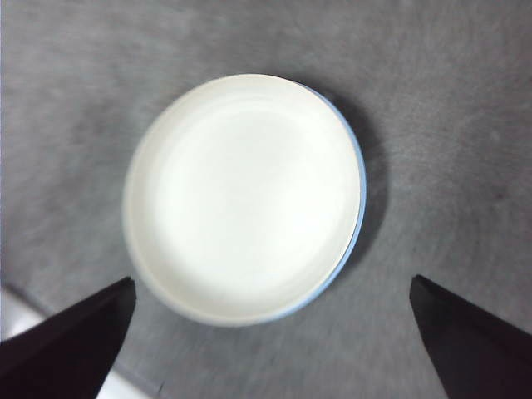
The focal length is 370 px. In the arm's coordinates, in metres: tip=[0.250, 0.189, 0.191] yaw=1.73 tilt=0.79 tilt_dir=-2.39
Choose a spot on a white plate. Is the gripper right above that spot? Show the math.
White plate: at (244, 194)
Spot straight below the gripper: (387, 295)
Offset right in the image ≈ -0.109 m
Offset up in the image ≈ 0.081 m
Image right, in the arm's axes = (cos(yaw), sin(yaw)) = (cos(1.73), sin(1.73)) = (-0.159, 0.987)
Image up, in the arm's axes = (-sin(yaw), cos(yaw)) = (-0.987, -0.159)
Move = offset right * image right + offset up * image up = -0.109 * (-0.159, 0.987) + 0.081 * (-0.987, -0.159) = (-0.063, -0.120) m
Goal = tip + move = (0.250, 0.189) + (-0.063, -0.120) = (0.187, 0.069) m
Length of the move = sqrt((-0.063)^2 + (-0.120)^2) = 0.136 m
Lined up (within 0.02 m)? 0.136 >= 0.02, so no
